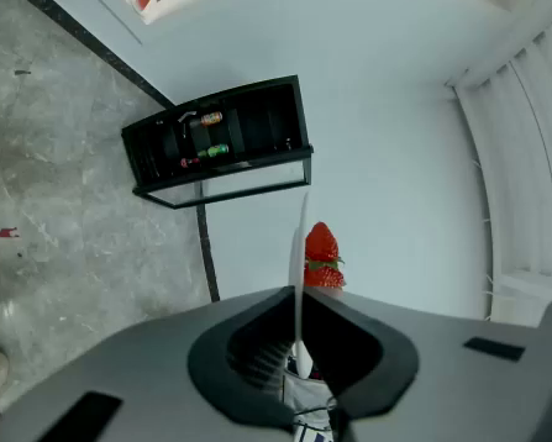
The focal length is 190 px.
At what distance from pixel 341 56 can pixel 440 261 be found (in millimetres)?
1749

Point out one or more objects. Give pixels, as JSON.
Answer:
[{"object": "strawberries", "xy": [322, 257]}]

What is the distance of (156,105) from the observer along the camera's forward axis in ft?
3.623

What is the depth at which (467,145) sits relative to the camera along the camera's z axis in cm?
112.0

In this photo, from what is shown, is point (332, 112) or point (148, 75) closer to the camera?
point (148, 75)

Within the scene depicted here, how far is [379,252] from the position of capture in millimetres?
1307

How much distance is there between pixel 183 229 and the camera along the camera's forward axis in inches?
57.84

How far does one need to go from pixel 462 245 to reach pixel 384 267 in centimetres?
78.6

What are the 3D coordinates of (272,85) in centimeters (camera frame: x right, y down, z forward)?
(-3.1, -61.3, 72.2)

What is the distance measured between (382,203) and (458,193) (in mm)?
778

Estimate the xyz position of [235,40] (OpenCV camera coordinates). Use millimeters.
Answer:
(-268, -1016, 777)

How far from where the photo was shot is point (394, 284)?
50.42 inches

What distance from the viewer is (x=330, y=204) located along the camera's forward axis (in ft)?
4.567

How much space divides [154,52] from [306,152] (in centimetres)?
113.5

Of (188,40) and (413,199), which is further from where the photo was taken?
(413,199)

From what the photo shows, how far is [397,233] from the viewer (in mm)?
1284

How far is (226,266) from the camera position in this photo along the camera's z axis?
1.525 metres
